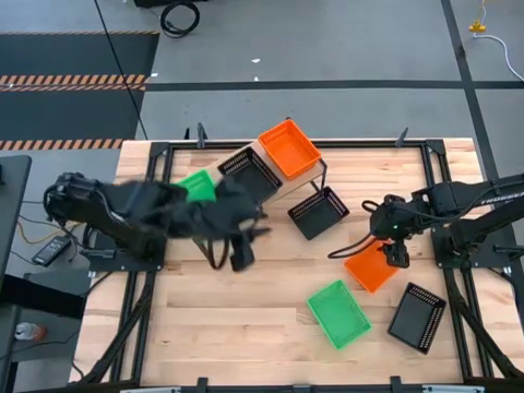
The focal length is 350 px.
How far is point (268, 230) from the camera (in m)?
0.693
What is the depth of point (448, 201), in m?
0.685
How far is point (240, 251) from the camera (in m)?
0.608
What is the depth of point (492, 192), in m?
0.681
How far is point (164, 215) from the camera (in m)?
0.537
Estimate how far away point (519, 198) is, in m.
0.687
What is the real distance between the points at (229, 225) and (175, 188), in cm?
11.1
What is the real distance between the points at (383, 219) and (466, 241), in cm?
30.3
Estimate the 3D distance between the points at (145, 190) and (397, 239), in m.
0.573
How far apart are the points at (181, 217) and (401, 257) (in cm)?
51.8
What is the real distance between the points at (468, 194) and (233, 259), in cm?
47.3
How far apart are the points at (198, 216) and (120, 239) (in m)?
0.445
